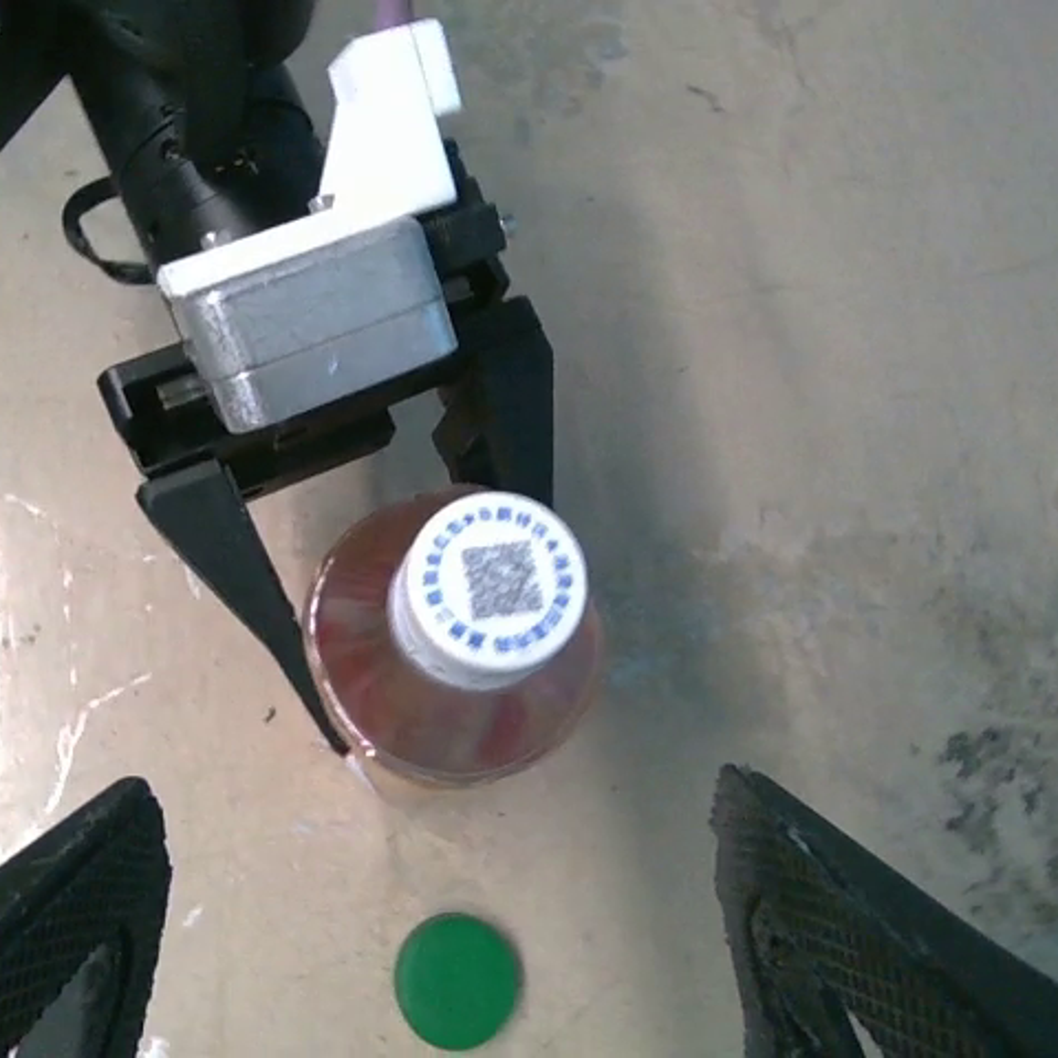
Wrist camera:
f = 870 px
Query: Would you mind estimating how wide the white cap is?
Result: 1.1 inches
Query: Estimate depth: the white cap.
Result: 5.4 inches
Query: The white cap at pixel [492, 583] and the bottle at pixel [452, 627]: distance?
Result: 0.4 inches
